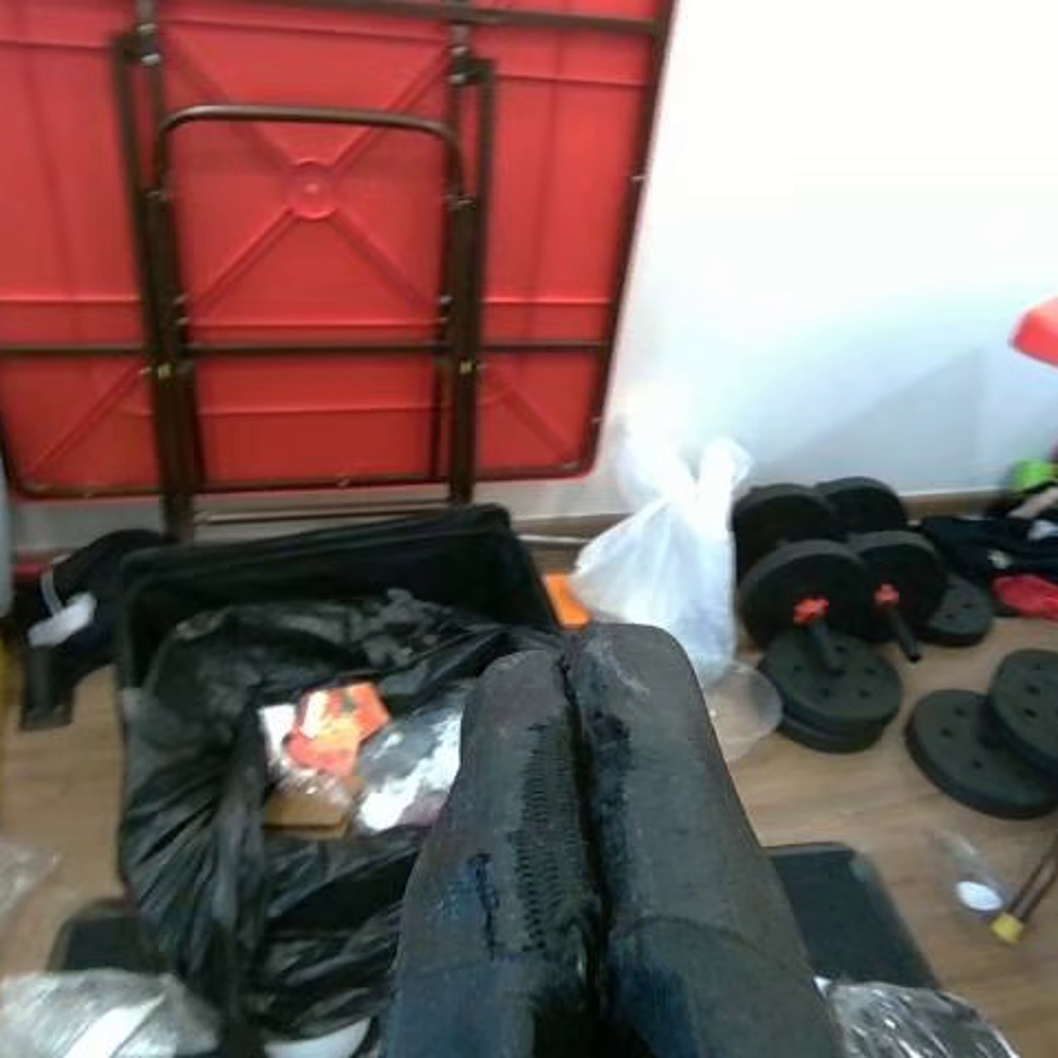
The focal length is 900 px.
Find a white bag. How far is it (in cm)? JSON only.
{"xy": [660, 567], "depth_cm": 131.2}
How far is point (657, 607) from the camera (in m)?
1.310
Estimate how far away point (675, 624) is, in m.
1.302
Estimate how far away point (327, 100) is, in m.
1.019
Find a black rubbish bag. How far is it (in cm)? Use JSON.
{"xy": [278, 926], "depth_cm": 79.5}
